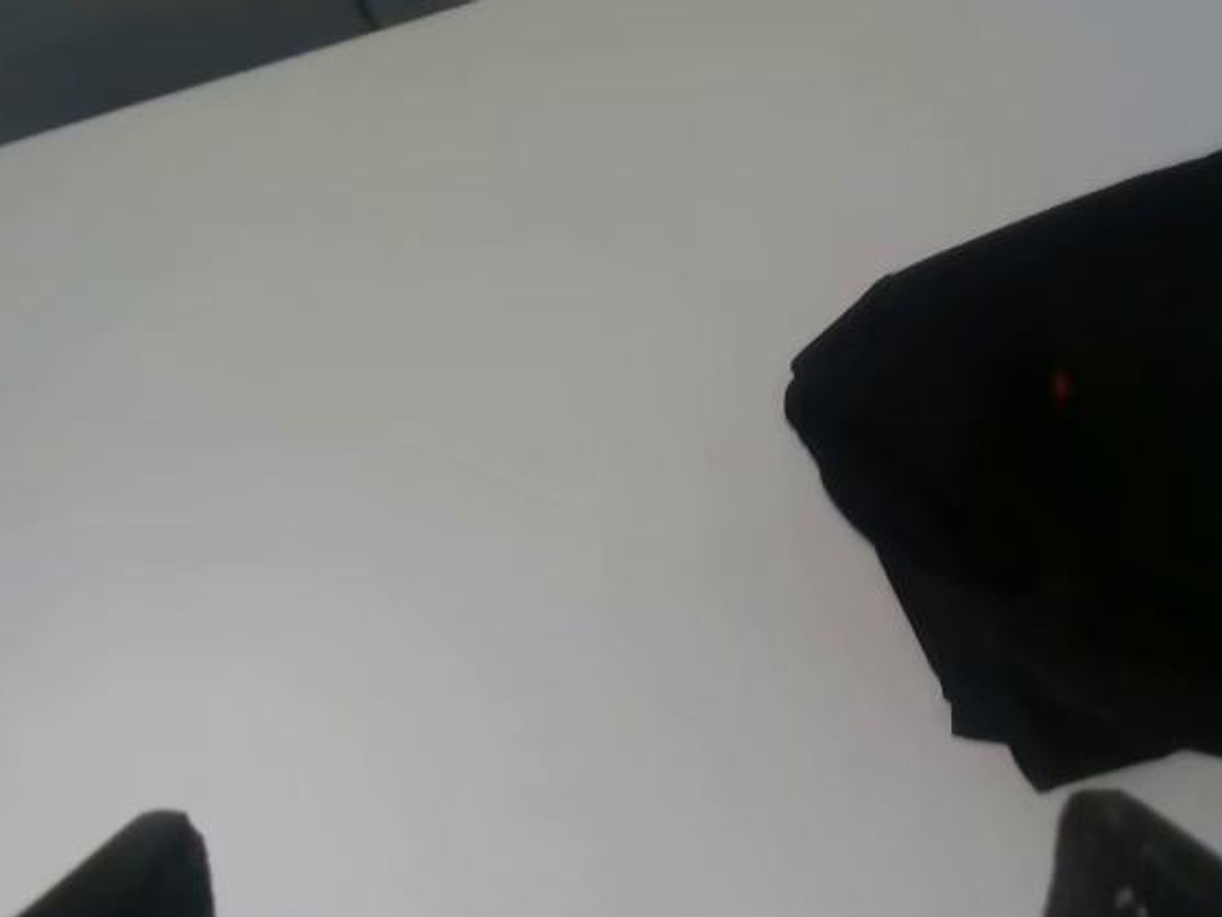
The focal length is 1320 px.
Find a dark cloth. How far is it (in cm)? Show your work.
Position in the image: (1052, 494)
Edges: (1021, 221), (1021, 765)
Size in pixels = 765 − 221 = 544 px
Real size ≈ 17.8 cm
Depth = focal length × real size ÷ size in pixels = 1320 × 17.8 ÷ 544 = 43.2 cm
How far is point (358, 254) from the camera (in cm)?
49.0
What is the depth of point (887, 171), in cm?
46.1
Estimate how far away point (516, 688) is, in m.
0.46
